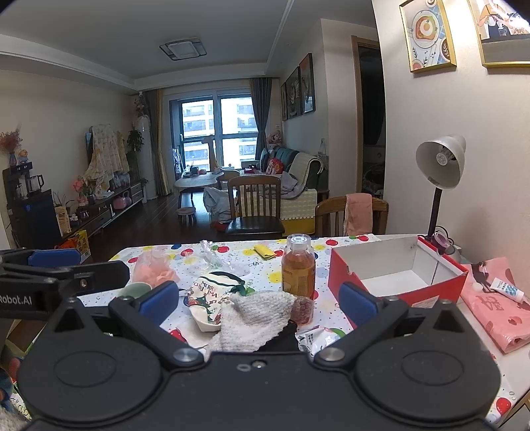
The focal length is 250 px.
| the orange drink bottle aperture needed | 6.1 centimetres |
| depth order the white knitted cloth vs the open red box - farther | The open red box |
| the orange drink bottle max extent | 11.4 centimetres |
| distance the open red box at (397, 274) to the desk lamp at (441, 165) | 31.9 centimetres |
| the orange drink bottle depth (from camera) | 42.5 centimetres |
